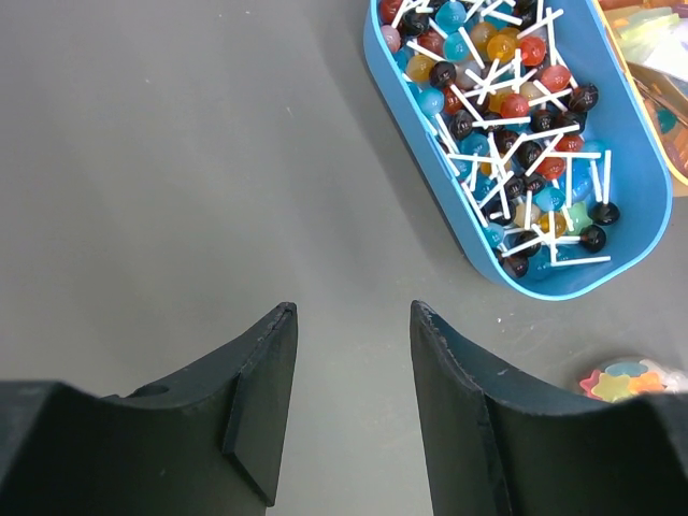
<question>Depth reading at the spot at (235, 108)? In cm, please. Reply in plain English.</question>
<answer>22.7 cm from the camera.</answer>
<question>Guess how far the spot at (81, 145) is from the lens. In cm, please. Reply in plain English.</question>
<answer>22.0 cm, roughly.</answer>
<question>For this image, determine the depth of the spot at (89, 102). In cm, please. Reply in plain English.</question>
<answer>21.9 cm or so.</answer>
